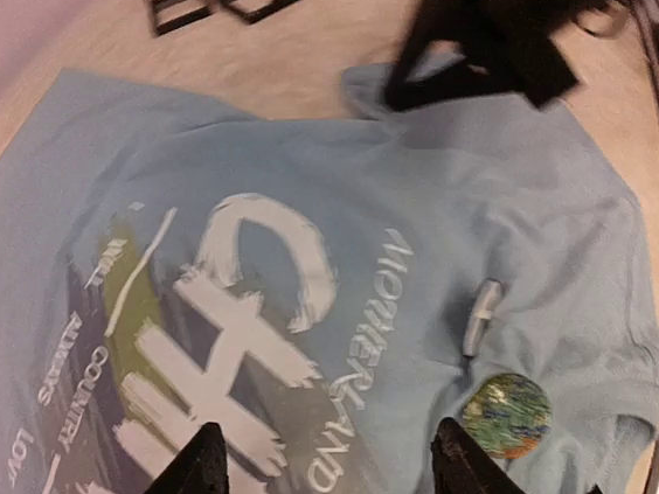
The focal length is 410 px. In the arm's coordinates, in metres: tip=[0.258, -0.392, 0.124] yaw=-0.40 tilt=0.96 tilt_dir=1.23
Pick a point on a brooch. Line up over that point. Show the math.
Brooch: pixel (506, 416)
Where the gripper would land: (345, 441)
Offset right in the image ~ 0.080 m
Offset up in the image ~ 0.004 m
Image right, in the arm's axes = (cos(yaw), sin(yaw)) = (cos(-0.40), sin(-0.40)) = (0.921, -0.389)
Image up, in the arm's axes = (-sin(yaw), cos(yaw)) = (0.389, 0.921)
Move = offset right * image right + offset up * image up = 0.080 * (0.921, -0.389) + 0.004 * (0.389, 0.921) = (0.075, -0.027) m
New position = tip + move = (0.258, -0.392) + (0.075, -0.027) = (0.333, -0.419) m
Length of the move = sqrt(0.075**2 + (-0.027)**2) = 0.080 m
Lined up already (within 0.02 m)? 0.080 >= 0.02, so no
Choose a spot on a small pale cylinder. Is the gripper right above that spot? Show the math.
Small pale cylinder: pixel (481, 317)
Where the gripper would land: (345, 441)
Offset right in the image ~ 0.079 m
Offset up in the image ~ 0.062 m
Image right, in the arm's axes = (cos(yaw), sin(yaw)) = (cos(-0.40), sin(-0.40)) = (0.921, -0.389)
Image up, in the arm's axes = (-sin(yaw), cos(yaw)) = (0.389, 0.921)
Move = offset right * image right + offset up * image up = 0.079 * (0.921, -0.389) + 0.062 * (0.389, 0.921) = (0.097, 0.026) m
New position = tip + move = (0.258, -0.392) + (0.097, 0.026) = (0.355, -0.366) m
Length of the move = sqrt(0.097**2 + 0.026**2) = 0.100 m
Lined up (within 0.02 m)? 0.100 >= 0.02, so no
